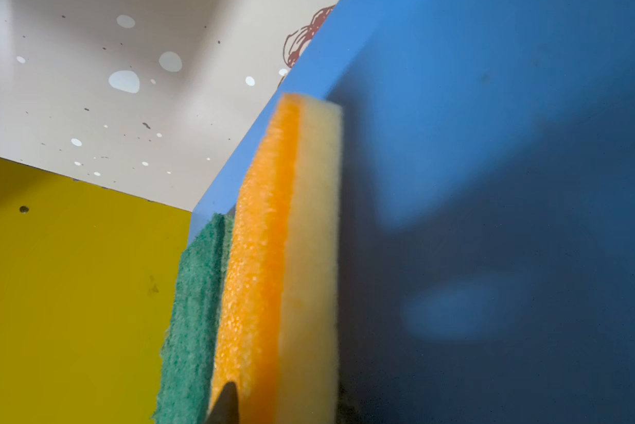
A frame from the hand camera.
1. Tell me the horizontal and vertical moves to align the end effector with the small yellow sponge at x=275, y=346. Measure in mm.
1 millimeter left; 24 millimeters up
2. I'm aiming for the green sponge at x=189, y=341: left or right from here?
left
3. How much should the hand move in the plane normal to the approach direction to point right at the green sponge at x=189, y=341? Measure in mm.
45 millimeters left / 52 millimeters down
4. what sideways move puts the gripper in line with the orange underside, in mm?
6 millimeters left
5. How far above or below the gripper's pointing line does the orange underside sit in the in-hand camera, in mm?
31 millimeters up
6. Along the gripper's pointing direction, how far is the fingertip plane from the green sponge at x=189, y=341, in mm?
65 millimeters
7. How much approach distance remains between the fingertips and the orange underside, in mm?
10 millimeters
